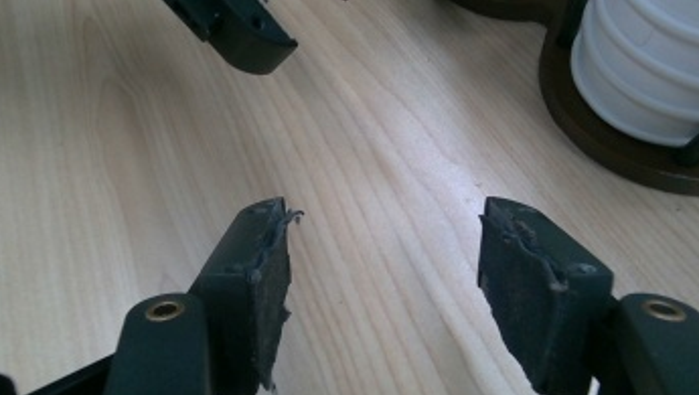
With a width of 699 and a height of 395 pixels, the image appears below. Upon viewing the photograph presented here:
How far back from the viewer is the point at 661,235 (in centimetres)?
15.4

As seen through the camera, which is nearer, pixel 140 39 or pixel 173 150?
pixel 173 150

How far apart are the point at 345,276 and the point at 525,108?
10.3 cm

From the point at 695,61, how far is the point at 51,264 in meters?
0.26

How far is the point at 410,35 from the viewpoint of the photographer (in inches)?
8.50

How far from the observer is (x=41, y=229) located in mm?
209

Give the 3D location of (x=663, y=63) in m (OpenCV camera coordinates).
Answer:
(0.094, -0.040, 0.131)

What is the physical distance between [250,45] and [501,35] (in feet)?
0.44

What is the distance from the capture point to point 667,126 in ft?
0.48

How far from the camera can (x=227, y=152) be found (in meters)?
0.21

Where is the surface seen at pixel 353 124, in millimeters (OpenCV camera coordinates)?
(2, -33, 200)

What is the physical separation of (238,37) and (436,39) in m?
0.12

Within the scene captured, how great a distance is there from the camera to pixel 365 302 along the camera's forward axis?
0.539 feet

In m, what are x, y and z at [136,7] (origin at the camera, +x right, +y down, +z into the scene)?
(-0.129, -0.115, 0.268)

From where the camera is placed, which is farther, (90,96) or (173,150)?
(90,96)

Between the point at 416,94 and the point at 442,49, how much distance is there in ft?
0.09

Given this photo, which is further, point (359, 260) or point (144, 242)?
point (144, 242)

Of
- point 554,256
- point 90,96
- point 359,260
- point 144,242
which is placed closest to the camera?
point 554,256

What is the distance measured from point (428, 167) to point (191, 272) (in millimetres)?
108

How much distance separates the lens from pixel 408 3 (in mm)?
225

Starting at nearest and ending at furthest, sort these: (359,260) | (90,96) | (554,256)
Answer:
1. (554,256)
2. (359,260)
3. (90,96)

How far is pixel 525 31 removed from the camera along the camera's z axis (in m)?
0.20

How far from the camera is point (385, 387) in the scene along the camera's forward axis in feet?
0.49
